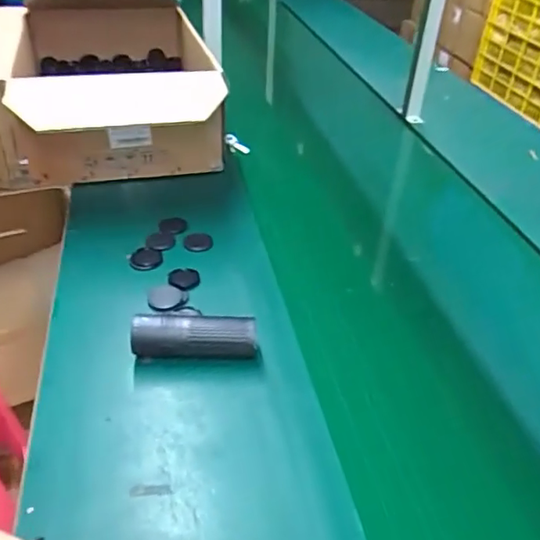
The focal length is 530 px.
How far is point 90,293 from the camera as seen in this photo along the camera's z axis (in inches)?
34.08

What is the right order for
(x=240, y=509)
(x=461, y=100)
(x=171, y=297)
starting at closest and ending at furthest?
1. (x=240, y=509)
2. (x=171, y=297)
3. (x=461, y=100)

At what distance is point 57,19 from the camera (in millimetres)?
1350

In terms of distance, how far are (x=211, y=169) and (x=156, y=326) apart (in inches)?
21.23

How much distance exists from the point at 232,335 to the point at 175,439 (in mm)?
153

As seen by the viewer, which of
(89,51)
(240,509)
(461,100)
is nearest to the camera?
(240,509)

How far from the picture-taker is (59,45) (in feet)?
4.687

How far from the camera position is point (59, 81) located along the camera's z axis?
94.3 cm

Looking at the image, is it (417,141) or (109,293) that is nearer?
(109,293)

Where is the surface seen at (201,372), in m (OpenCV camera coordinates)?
(-0.092, 0.137, 0.709)

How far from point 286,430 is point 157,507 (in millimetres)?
167

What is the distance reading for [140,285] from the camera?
875 millimetres

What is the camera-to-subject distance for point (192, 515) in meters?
0.556

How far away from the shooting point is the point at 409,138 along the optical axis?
1497mm

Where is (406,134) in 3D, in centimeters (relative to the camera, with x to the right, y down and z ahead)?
(39.2, -39.0, 151.9)

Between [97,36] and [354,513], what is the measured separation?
1380 millimetres

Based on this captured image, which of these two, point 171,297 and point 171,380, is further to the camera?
point 171,297

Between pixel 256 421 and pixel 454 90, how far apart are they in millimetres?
1543

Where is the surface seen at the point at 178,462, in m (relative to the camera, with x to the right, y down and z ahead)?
(-0.103, 0.217, 0.599)

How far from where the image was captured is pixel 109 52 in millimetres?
1485

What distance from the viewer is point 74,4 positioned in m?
1.353

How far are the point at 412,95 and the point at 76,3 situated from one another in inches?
36.32
